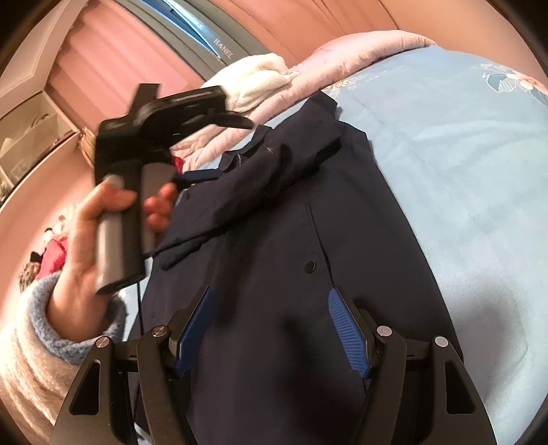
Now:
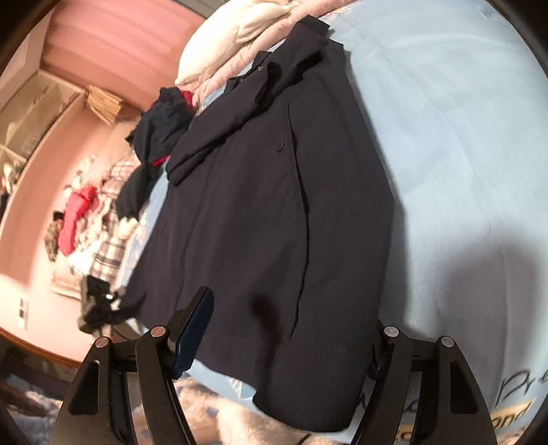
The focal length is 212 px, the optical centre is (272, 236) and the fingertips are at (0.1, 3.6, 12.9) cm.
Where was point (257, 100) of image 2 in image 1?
[263, 187]
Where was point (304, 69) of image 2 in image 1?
[323, 158]
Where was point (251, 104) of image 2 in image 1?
[258, 191]
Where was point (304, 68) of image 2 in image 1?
[323, 158]
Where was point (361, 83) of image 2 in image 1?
[395, 186]
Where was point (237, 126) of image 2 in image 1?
[241, 216]
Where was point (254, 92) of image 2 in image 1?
[260, 178]
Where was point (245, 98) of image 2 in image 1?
[250, 183]
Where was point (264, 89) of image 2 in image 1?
[271, 174]
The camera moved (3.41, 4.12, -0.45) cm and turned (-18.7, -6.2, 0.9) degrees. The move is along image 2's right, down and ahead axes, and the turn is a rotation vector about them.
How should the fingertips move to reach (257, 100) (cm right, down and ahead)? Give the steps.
Match in image 1: (263, 187)
Lens distortion: too large to triangulate
Depth by eye ≈ 23.1 cm
Right of the camera ≈ -2.0 cm
Down from the camera ≈ -17.4 cm
From the fingertips = (right, down, depth) - fingertips = (-2.0, -17.4, 23.1) - (0.1, 3.6, 12.9) = (-2.1, -21.0, 10.2) cm
Would the fingertips close on that exact spot? no
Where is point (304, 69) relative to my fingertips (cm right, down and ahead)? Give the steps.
Match in image 1: (323, 158)
Lens distortion: too large to triangulate
Depth by eye ≈ 20.7 cm
Right of the camera ≈ 4.1 cm
Down from the camera ≈ -21.4 cm
From the fingertips = (right, down, depth) - fingertips = (4.1, -21.4, 20.7) - (0.1, 3.6, 12.9) = (4.0, -25.0, 7.8) cm
Would the fingertips close on that exact spot? no
